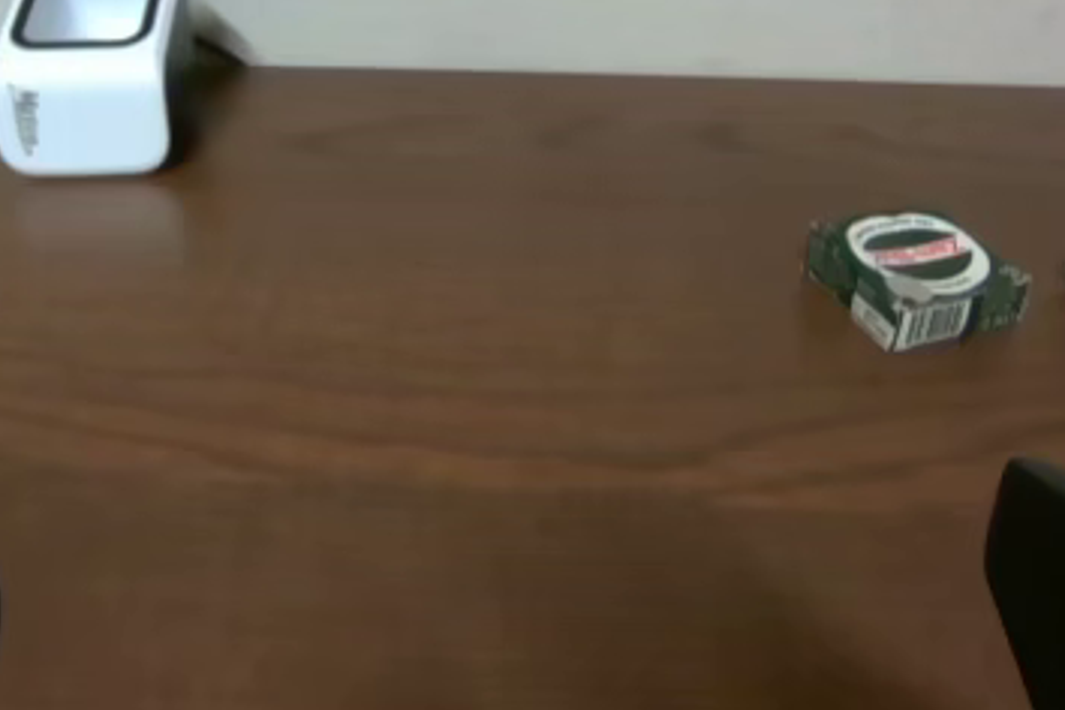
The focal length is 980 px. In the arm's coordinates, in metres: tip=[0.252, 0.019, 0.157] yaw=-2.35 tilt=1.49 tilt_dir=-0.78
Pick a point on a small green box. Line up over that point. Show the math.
Small green box: at (925, 287)
Where the gripper would land: below the image
Gap right in the image ≈ 0.178 m
Gap up in the image ≈ 0.251 m
Image right, in the arm's axes = (cos(yaw), sin(yaw)) = (cos(-2.35), sin(-2.35)) = (-0.703, -0.711)
Image up, in the arm's axes = (-sin(yaw), cos(yaw)) = (0.711, -0.703)
Move = gap right · image right + gap up · image up = 0.178 · (-0.703, -0.711) + 0.251 · (0.711, -0.703) = (0.053, -0.303) m
New position = tip + move = (0.252, 0.019) + (0.053, -0.303) = (0.305, -0.284) m
Length of the move = √(0.053² + (-0.303)²) = 0.308 m
Lined up before the move (within 0.02 m)? 0.308 ≥ 0.02, so no
